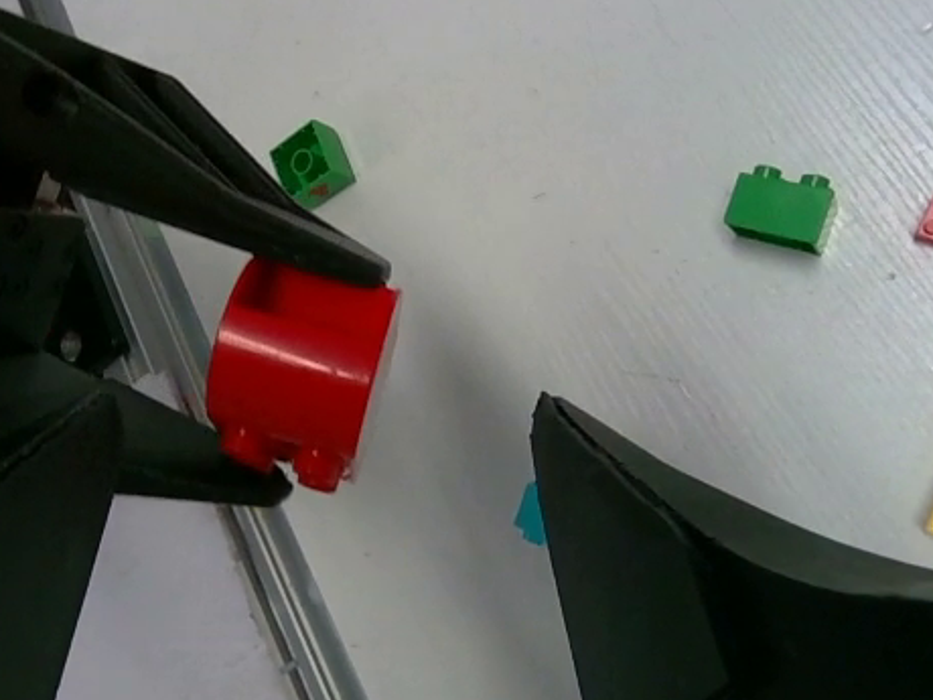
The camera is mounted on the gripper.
Depth of the small teal brick at (524, 520) from the viewer in inches? Roughly is fine. Answer in JSON.

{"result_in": 13}

